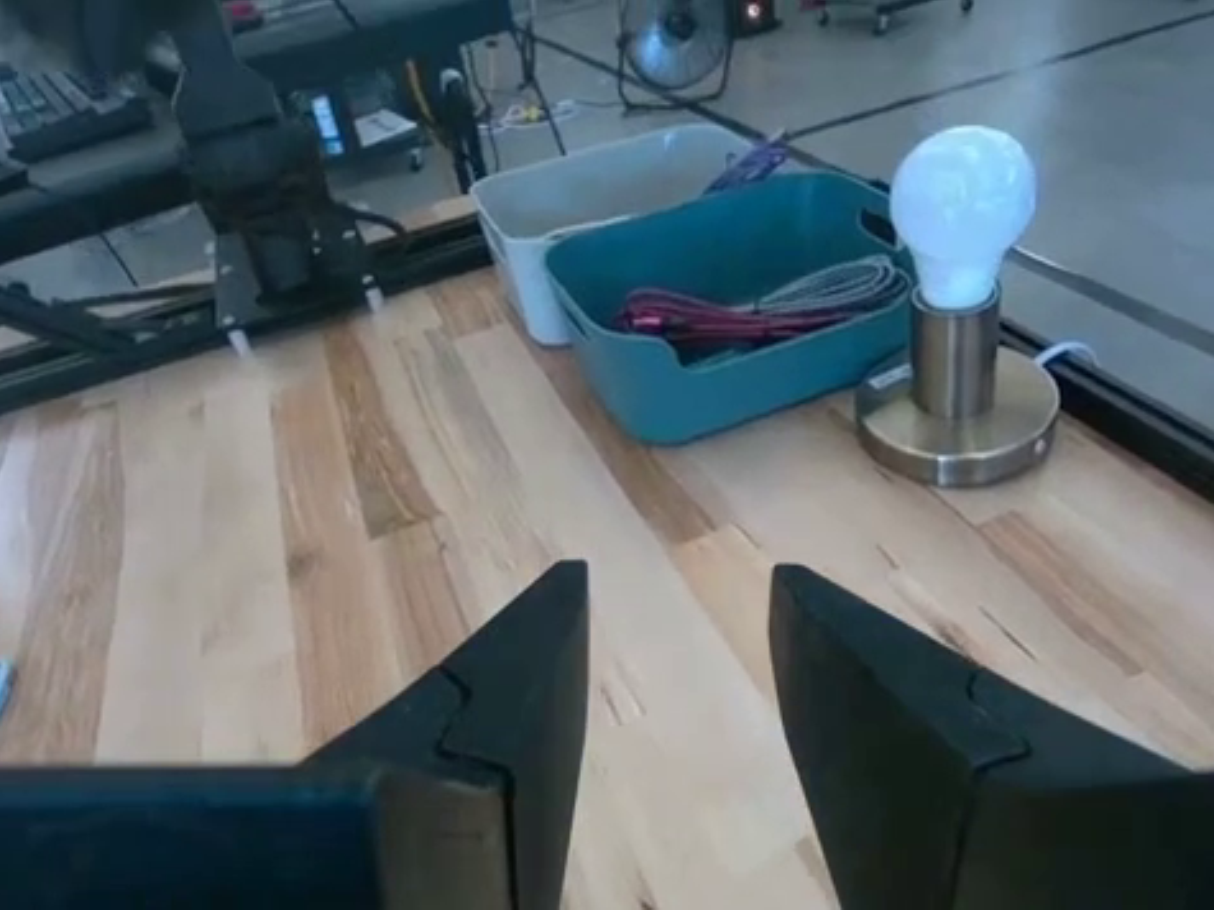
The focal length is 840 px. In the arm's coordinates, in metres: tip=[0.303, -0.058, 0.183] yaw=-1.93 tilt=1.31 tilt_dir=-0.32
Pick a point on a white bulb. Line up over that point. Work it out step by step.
White bulb: at (967, 177)
Where the gripper would land: below the image
Gap right in the image ≈ 0.133 m
Gap up in the image ≈ 0.263 m
Image right, in the arm's axes = (cos(yaw), sin(yaw)) = (cos(-1.93), sin(-1.93)) = (-0.352, -0.936)
Image up, in the arm's axes = (-sin(yaw), cos(yaw)) = (0.936, -0.352)
Move = gap right × image right + gap up × image up = 0.133 × (-0.352, -0.936) + 0.263 × (0.936, -0.352) = (0.199, -0.217) m
New position = tip + move = (0.303, -0.058) + (0.199, -0.217) = (0.502, -0.275) m
Length of the move = √(0.199² + (-0.217)²) = 0.294 m
Already lined up (within 0.02 m)? 0.294 ≥ 0.02, so no
